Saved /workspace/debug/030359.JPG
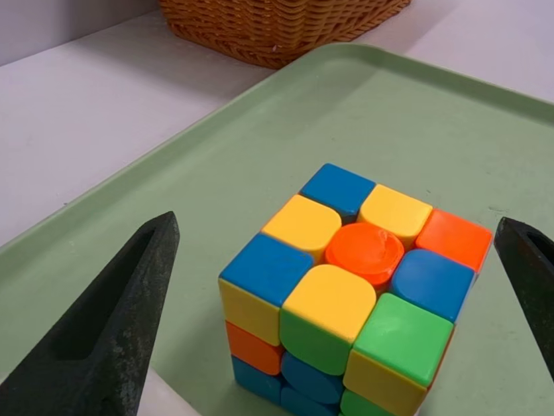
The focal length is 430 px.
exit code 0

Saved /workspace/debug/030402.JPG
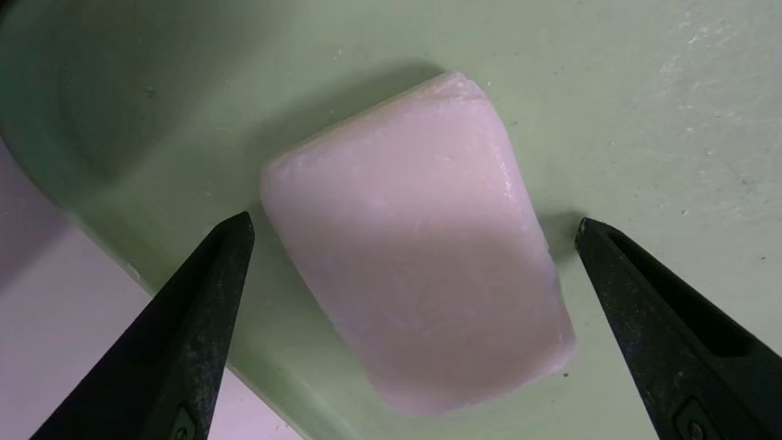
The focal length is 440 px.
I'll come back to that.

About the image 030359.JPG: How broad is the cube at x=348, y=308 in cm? 5.4cm
